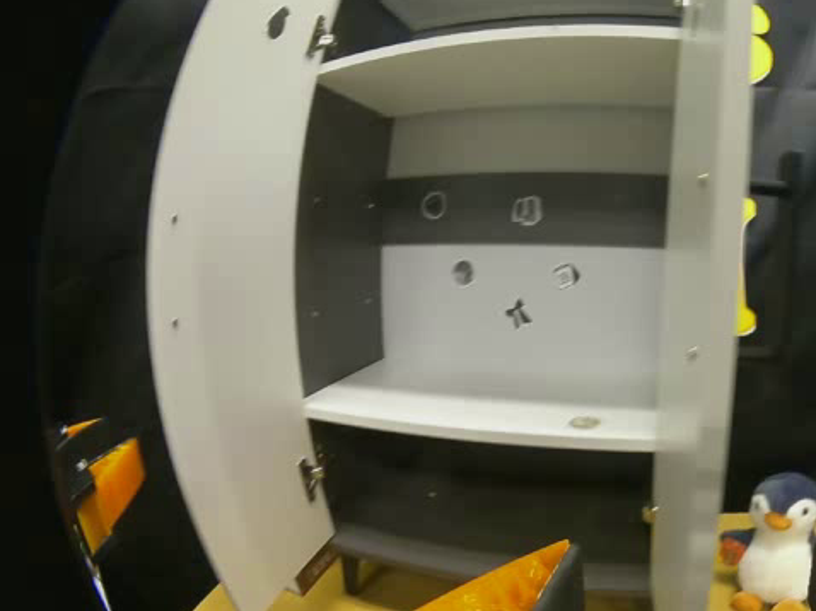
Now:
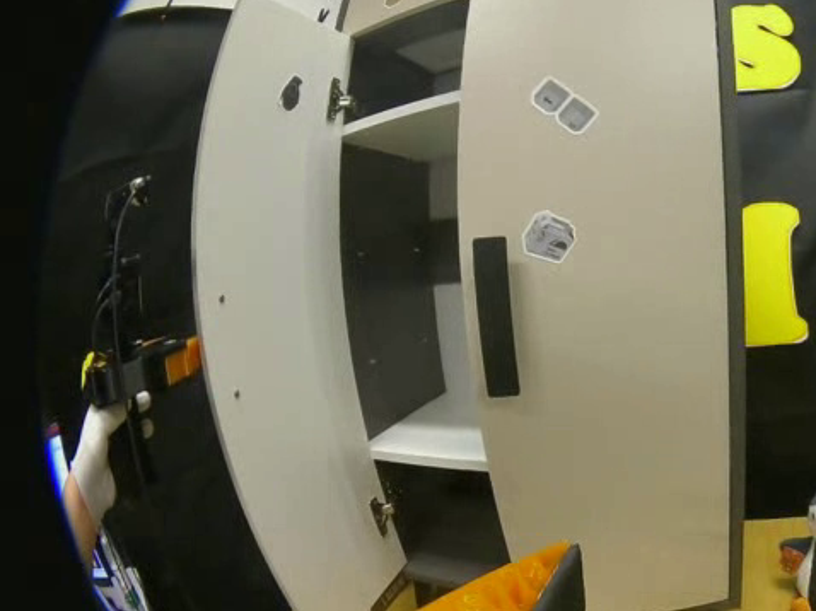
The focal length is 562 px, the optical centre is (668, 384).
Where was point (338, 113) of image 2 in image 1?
[318, 51]
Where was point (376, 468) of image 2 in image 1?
[309, 428]
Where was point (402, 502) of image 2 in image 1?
[333, 467]
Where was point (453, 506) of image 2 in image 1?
[396, 477]
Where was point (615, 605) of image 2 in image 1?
hidden
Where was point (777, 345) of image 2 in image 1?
hidden
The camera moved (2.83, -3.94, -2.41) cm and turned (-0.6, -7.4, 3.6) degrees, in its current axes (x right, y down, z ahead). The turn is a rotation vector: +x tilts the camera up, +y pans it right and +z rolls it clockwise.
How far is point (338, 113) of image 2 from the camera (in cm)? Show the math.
In image 1: (318, 51)
Lens distortion: too large to triangulate
Depth ≈ 50.2 cm
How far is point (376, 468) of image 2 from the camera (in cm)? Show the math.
In image 1: (309, 428)
Lens distortion: too large to triangulate
Depth ≈ 66.7 cm
